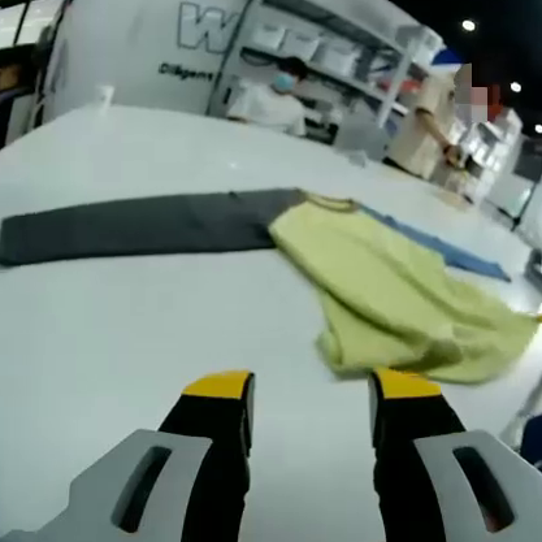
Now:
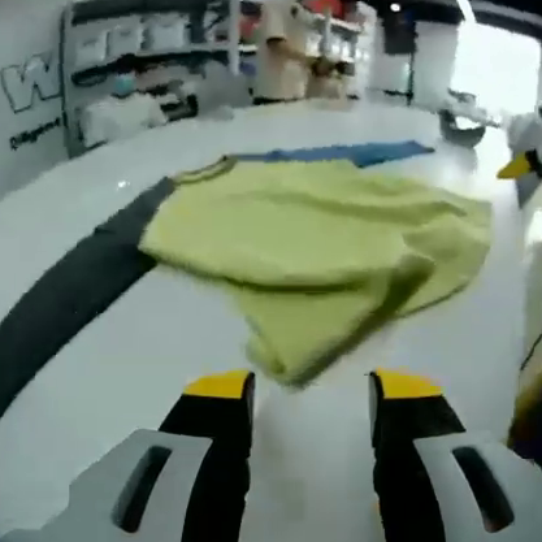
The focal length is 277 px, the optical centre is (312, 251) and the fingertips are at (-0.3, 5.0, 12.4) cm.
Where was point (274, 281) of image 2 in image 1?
[356, 306]
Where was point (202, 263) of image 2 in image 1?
[310, 266]
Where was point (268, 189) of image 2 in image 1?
[374, 243]
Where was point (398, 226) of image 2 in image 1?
[452, 319]
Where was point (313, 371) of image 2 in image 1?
[356, 375]
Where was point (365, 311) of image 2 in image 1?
[407, 358]
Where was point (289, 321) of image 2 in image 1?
[355, 336]
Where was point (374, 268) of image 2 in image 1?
[425, 334]
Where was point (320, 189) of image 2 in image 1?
[412, 265]
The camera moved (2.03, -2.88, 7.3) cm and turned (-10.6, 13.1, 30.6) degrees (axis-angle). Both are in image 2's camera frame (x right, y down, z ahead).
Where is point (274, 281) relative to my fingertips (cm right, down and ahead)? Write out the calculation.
Match in image 1: (356, 306)
Lens distortion: small
Corrected for the turn = (356, 306) rotated by (10.6, -13.1, -30.6) degrees = (303, 243)
Shift in y = 243 - 281 = -38 px
Pixels from centre = 243 - 251 = -8 px
Depth = (focal length * move down - pixels from centre * move ahead) / shift = (277 * (-2.88) - (-8) * 7.3) / (-38) = (-797.76 - (-58.4)) / (-38) = -739.36 / (-38) = 19.5 cm
Right of the camera = (x - centre x) * depth / focal length = (274 - 312) * 19.5 / 277 = -2.7 cm
Down from the camera = (y - centre y) * depth / focal length = (281 - 251) * 19.5 / 277 = 2.1 cm
From the fingertips = (right, down, depth) - fingertips = (-2.7, 2.1, 19.5) - (-0.3, 5.0, 12.4) = (-2.4, -2.9, 7.1) cm
Is that point where the fingertips would close? no
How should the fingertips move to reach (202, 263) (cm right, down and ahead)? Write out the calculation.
Match in image 1: (310, 266)
Lens distortion: too large to triangulate
Depth: about 21.5 cm
Right of the camera: about -9.0 cm
Down from the camera: about 0.9 cm
From the fingertips = (right, down, depth) - fingertips = (-9.0, 0.9, 21.5) - (-0.3, 5.0, 12.4) = (-8.7, -4.1, 9.1) cm
Is that point where the fingertips would close? no
